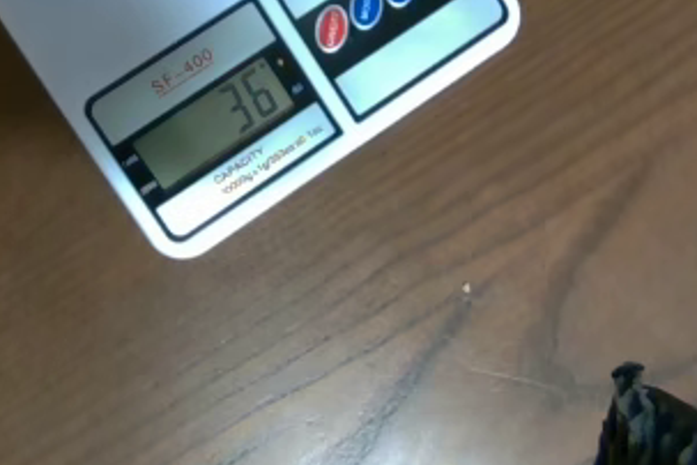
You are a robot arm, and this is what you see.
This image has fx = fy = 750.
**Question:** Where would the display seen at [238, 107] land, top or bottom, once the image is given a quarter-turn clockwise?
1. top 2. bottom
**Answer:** 1.

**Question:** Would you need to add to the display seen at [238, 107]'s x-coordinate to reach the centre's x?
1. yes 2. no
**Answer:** 1.

